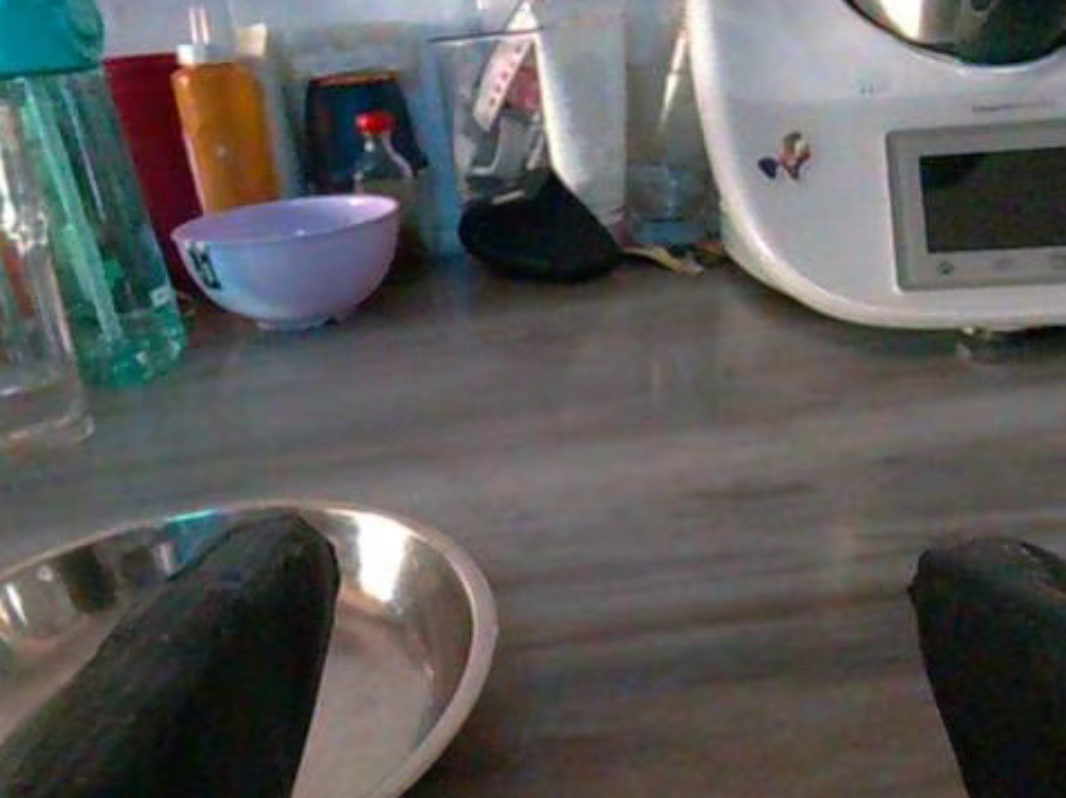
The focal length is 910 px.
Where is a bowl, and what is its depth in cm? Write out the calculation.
Position in the image: (289, 264)
Edge pixels: (194, 277), (393, 251)
Size in pixels = √((393 - 194)² + (277 - 251)²) = 201 px
Real size ≈ 12.0 cm
Depth = focal length · real size / size in pixels = 910 · 12.0 / 201 = 54.3 cm
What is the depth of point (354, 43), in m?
0.638
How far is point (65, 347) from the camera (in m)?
0.418
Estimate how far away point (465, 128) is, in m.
0.645
